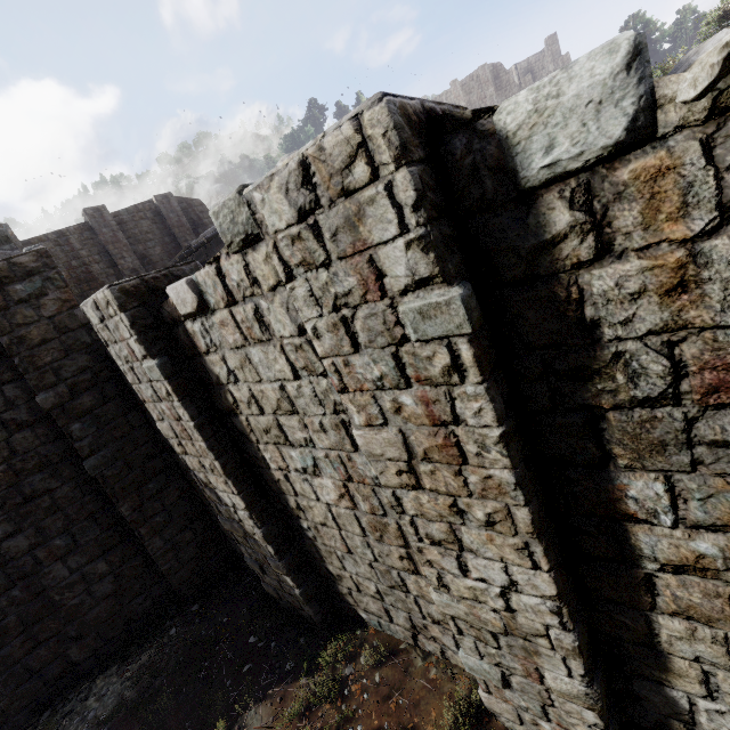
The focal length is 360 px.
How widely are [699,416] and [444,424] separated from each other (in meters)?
1.45

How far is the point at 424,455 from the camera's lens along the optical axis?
2.86 metres

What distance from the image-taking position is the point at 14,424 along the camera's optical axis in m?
6.50

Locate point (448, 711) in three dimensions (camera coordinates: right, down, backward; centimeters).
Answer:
(101, 419, -441)

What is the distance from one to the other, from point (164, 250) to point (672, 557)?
29.7 m

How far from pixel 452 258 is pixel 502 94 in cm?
6848

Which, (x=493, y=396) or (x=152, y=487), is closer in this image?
(x=493, y=396)

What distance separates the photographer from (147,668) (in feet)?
22.6

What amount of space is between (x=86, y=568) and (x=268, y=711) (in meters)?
4.57

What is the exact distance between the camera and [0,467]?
21.1 ft

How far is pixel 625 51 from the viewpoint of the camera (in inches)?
61.1

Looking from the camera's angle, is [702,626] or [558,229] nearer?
[558,229]

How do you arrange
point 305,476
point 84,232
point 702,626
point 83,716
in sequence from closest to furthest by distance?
1. point 702,626
2. point 305,476
3. point 83,716
4. point 84,232

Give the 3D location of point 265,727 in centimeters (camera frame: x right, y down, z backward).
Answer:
(-143, 517, -521)

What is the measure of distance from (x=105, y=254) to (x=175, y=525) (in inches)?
893

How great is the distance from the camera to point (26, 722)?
6676 mm

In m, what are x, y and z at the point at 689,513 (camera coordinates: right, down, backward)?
(2.11, 0.97, -2.37)

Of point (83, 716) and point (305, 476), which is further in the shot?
point (83, 716)

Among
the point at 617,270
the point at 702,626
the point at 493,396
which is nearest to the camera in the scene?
the point at 617,270

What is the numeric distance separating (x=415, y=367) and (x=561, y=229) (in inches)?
46.0

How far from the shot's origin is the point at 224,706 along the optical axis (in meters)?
5.73

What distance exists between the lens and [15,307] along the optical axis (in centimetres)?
624

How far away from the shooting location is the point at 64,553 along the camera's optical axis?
22.9 feet
